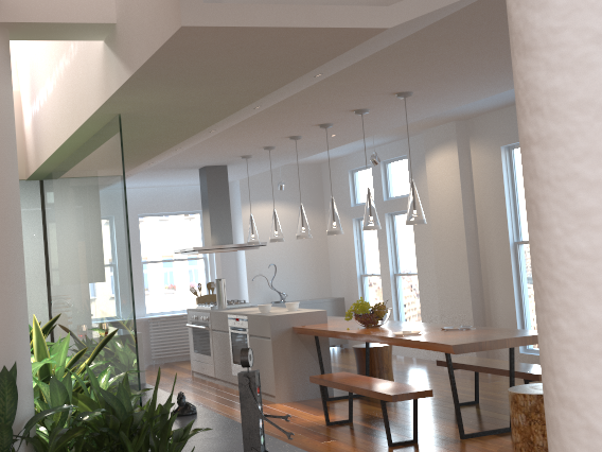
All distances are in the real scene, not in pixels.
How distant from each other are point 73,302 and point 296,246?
6718 millimetres

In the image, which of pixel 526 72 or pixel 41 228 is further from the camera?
pixel 41 228

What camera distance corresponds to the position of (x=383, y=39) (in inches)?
177

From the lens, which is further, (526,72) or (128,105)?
(128,105)

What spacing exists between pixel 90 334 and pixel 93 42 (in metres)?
2.38

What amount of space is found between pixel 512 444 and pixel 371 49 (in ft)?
9.86

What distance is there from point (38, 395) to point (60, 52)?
7.66 feet

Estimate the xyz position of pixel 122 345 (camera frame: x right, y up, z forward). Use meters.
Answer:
(-1.07, -0.72, 5.62)

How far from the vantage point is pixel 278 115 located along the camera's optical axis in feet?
25.0

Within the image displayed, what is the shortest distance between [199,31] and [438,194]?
7436mm

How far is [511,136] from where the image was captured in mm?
9632

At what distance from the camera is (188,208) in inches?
541

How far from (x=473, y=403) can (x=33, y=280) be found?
4074mm

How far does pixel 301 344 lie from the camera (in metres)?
9.05

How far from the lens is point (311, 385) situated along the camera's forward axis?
29.7 feet

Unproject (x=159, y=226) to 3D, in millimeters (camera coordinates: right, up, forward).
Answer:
(-2076, -8, 13696)

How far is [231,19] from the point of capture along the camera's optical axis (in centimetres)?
357

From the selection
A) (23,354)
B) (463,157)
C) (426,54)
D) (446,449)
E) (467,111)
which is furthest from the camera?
(463,157)

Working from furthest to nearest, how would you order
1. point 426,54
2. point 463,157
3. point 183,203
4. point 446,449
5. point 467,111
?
point 183,203
point 463,157
point 467,111
point 446,449
point 426,54

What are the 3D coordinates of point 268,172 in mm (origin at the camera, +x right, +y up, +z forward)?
(-473, 779, 13665)

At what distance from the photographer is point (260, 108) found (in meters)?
6.74

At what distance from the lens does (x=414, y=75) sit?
252 inches

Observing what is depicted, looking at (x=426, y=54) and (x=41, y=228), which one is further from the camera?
(x=41, y=228)
